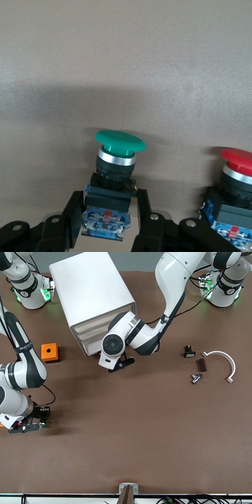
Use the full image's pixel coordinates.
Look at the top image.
Q: How much larger is the depth of the point at x=51, y=153 than that of the green button seen at x=114, y=173 in cm? Digits only.
A: 3.0
Q: How much larger is the depth of the point at x=183, y=202 than that of the red-capped button seen at x=241, y=191 in cm? Digits only.
A: 2.8
Q: Tell me the distance from the viewpoint to the point at x=130, y=112. Report lengths in cm. Digits only.
A: 17.1
Q: how about the point at x=227, y=117, is it farther than 10 centimetres from the camera
A: Yes.
Q: What distance is the point at x=151, y=103 from the camera at in cm? Digits only.
A: 16.9
Q: How far does the camera sit from the point at x=66, y=184 in cm? Digits only.
A: 18.2
